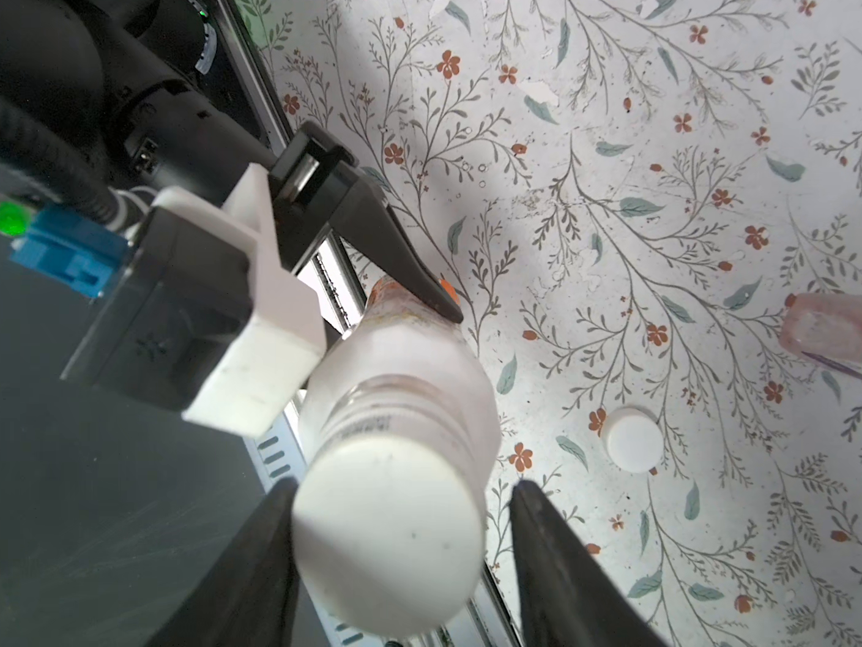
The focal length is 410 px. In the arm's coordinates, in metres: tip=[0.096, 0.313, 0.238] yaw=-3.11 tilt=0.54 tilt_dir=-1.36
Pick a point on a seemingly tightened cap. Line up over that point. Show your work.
Seemingly tightened cap: at (388, 532)
Going straight down, the gripper lands at: (409, 506)
Offset right in the image ≈ -0.002 m
Offset up in the image ≈ 0.003 m
Image right, in the arm's axes = (cos(yaw), sin(yaw)) = (cos(-3.11), sin(-3.11)) = (-1.000, -0.032)
Image up, in the arm's axes = (-sin(yaw), cos(yaw)) = (0.032, -1.000)
Move = offset right * image right + offset up * image up = -0.002 * (-1.000, -0.032) + 0.003 * (0.032, -1.000) = (0.002, -0.003) m
New position = tip + move = (0.096, 0.313) + (0.002, -0.003) = (0.098, 0.310) m
Length of the move = sqrt(0.002^2 + (-0.003)^2) = 0.004 m
Already lined up (within 0.02 m)? 0.004 < 0.02, so yes
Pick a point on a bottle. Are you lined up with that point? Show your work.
Bottle: at (397, 388)
Going straight down, the gripper lands at: (409, 506)
Offset right in the image ≈ -0.002 m
Offset up in the image ≈ 0.025 m
Image right, in the arm's axes = (cos(yaw), sin(yaw)) = (cos(-3.11), sin(-3.11)) = (-1.000, -0.032)
Image up, in the arm's axes = (-sin(yaw), cos(yaw)) = (0.032, -1.000)
Move = offset right * image right + offset up * image up = -0.002 * (-1.000, -0.032) + 0.025 * (0.032, -1.000) = (0.003, -0.025) m
New position = tip + move = (0.096, 0.313) + (0.003, -0.025) = (0.099, 0.288) m
Length of the move = sqrt(0.003^2 + (-0.025)^2) = 0.025 m
Lined up (within 0.02 m)? 0.025 >= 0.02, so no
